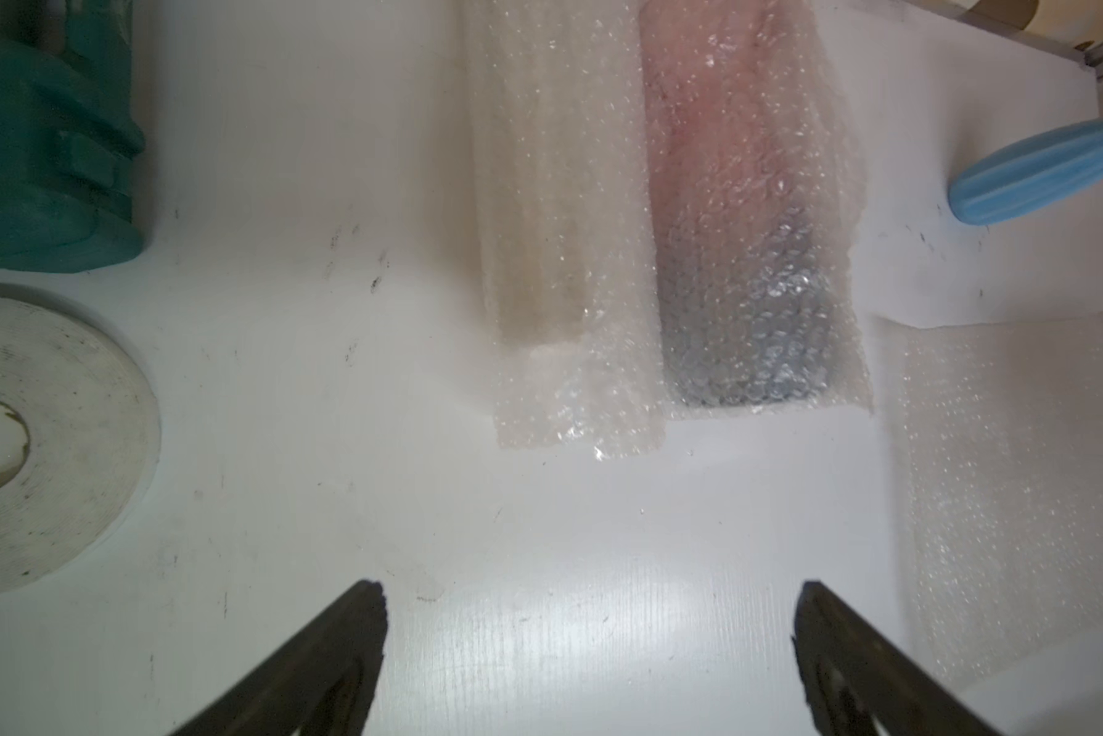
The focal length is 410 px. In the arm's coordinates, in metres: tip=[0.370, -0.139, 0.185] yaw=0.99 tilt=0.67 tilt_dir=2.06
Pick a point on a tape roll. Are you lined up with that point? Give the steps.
Tape roll: pixel (105, 409)
Spot straight below the gripper: (493, 487)
Error right in the picture ≈ -0.179 m
Error up in the picture ≈ 0.044 m
Picture right, in the arm's axes = (cos(yaw), sin(yaw)) = (cos(0.99), sin(0.99)) = (0.549, 0.836)
Picture up, in the arm's axes = (-sin(yaw), cos(yaw)) = (-0.836, 0.549)
Move = error right × picture right + error up × picture up = -0.179 × (0.549, 0.836) + 0.044 × (-0.836, 0.549) = (-0.135, -0.125) m
Target = tip + move = (0.370, -0.139) + (-0.135, -0.125) = (0.235, -0.264) m
Distance to move = √((-0.135)² + (-0.125)²) = 0.184 m
Lined up (within 0.02 m)? 0.184 ≥ 0.02, so no
